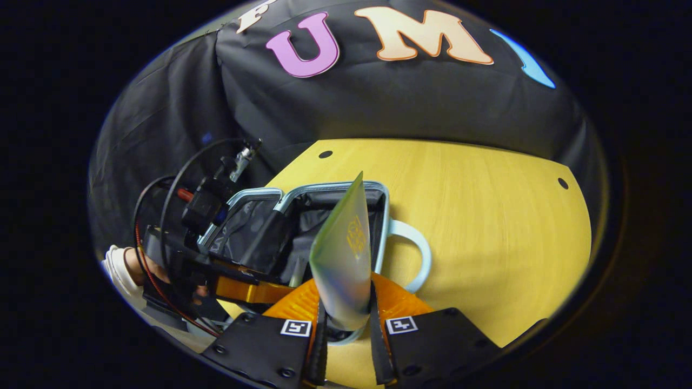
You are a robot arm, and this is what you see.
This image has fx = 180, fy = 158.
Prompt: What's the camera's distance to point [306, 74], in m?
Response: about 0.441 m

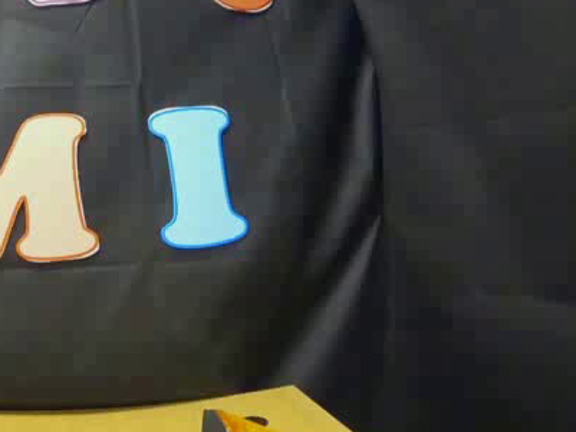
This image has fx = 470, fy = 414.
Prompt: What's the camera's distance to point [223, 366], in m?
Response: about 0.891 m

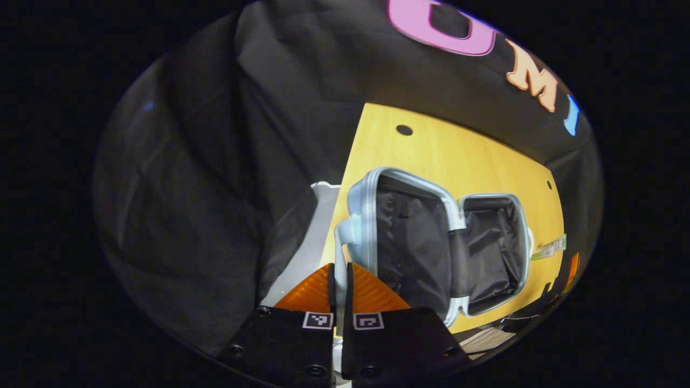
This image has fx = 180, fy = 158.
Prompt: What's the camera's distance to point [452, 104], in m?
Response: about 0.419 m

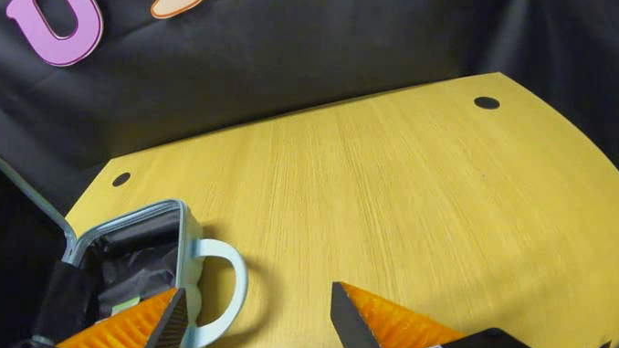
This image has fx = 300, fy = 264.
Prompt: What's the camera's distance to point [210, 100], in m?
Response: about 0.620 m

